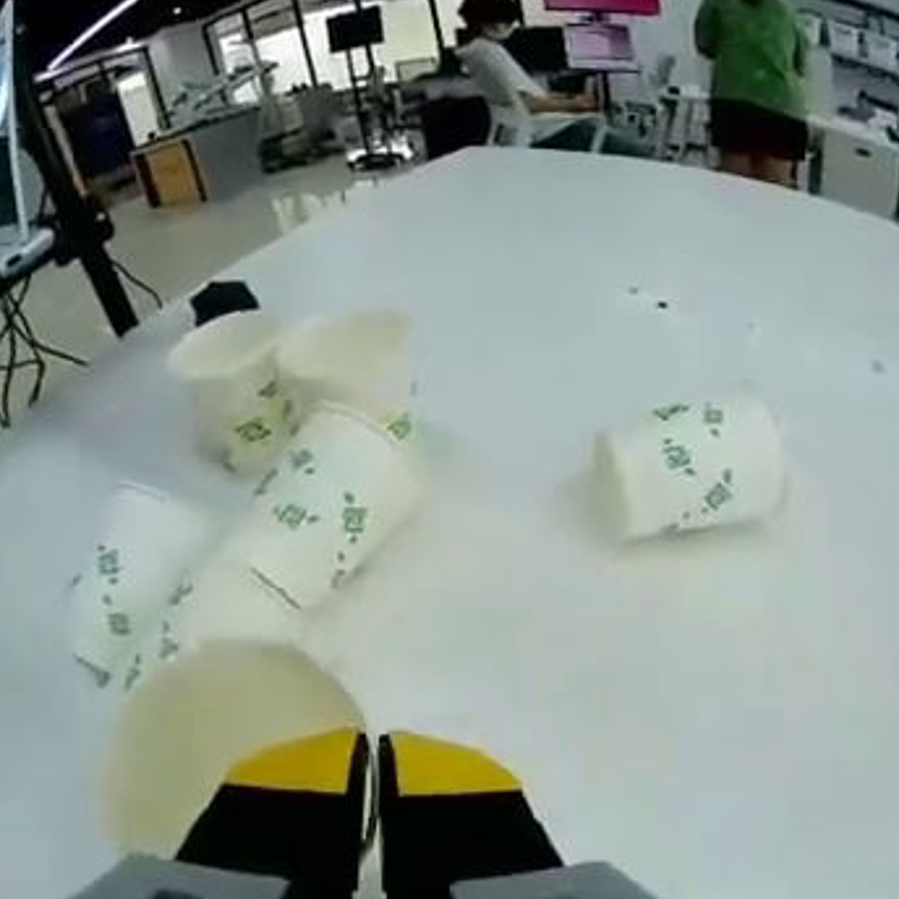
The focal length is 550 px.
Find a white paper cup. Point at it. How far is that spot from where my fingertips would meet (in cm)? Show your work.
Where the fingertips would meet: pixel (415, 693), depth ≈ 12.8 cm
White paper cup: pixel (341, 492), depth ≈ 23.5 cm
Ahead = object depth - fingertip depth = 23.5 - 12.8 = 10.7 cm
Right of the fingertips ≈ -2.3 cm
Down from the fingertips ≈ -4.5 cm
Distance = √(ahead² + right² + down²) = √(10.7² + (-2.3)² + (-4.5)²) = 11.8 cm
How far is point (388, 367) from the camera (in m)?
0.26
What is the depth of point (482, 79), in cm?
169.6
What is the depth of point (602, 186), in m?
0.68
